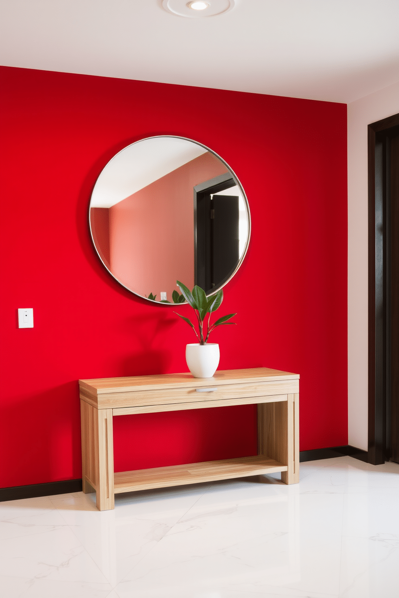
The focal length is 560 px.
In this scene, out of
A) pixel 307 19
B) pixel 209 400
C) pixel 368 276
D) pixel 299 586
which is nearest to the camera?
pixel 299 586

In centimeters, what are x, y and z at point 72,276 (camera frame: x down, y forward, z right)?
(-13, 312, -71)

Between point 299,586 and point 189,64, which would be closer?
point 299,586

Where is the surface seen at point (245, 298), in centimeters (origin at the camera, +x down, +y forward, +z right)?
(0, 350, 29)

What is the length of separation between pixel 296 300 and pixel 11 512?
82.0 inches

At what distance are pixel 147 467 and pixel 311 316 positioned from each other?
4.67ft

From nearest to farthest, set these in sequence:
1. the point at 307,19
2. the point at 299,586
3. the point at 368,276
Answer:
the point at 299,586
the point at 307,19
the point at 368,276

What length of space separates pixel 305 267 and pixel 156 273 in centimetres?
103

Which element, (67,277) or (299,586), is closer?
(299,586)

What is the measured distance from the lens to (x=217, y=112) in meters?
3.43

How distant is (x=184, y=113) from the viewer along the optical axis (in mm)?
3355

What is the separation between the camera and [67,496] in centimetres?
304

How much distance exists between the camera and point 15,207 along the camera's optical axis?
301 centimetres

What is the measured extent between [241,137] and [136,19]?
114 cm

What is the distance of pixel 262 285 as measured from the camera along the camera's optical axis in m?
3.55

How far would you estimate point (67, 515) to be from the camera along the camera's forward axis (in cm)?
276

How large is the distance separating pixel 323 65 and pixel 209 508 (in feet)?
8.04

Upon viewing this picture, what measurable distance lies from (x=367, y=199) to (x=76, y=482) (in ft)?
8.13

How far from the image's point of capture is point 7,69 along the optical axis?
2982mm

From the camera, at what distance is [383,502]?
113 inches

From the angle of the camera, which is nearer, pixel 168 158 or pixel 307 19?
pixel 307 19

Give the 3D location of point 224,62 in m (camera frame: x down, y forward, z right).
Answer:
(-1.28, 3.01, 0.14)

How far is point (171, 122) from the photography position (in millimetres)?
3324
